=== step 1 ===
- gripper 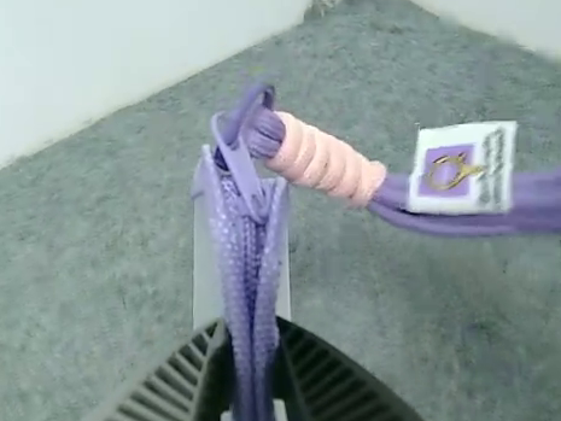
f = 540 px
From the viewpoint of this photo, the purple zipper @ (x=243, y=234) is 12.0cm away.
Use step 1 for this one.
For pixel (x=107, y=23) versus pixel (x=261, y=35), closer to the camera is pixel (x=107, y=23).
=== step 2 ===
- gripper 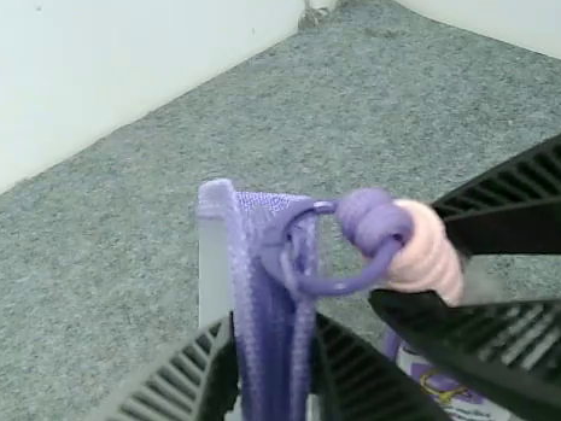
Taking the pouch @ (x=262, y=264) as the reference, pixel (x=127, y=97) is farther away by 42.5cm.
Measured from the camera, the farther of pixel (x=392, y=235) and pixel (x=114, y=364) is pixel (x=114, y=364).
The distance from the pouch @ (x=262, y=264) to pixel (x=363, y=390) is 3.4cm.
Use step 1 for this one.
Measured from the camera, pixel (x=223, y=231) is 11.8cm away.
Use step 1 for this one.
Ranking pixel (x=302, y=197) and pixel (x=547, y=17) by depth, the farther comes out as pixel (x=547, y=17).
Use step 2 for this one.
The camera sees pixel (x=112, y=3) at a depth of 49.0cm.
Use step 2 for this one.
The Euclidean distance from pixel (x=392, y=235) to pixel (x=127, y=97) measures 48.0cm.
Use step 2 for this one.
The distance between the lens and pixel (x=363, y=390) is 9.9cm.
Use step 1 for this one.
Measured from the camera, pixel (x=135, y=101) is 55.1cm away.
